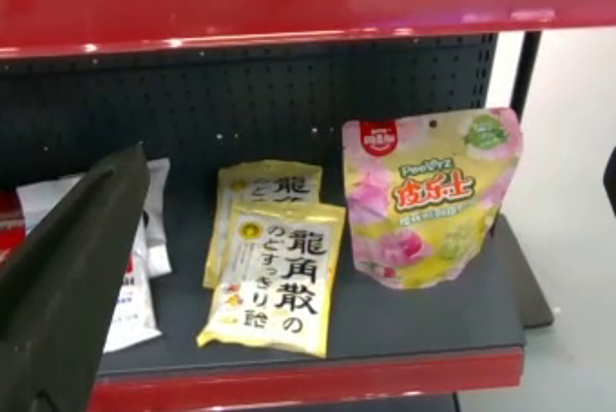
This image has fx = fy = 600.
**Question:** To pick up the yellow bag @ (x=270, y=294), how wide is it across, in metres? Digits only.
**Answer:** 0.118

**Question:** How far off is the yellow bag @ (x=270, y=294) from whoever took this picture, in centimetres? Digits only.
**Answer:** 62.7

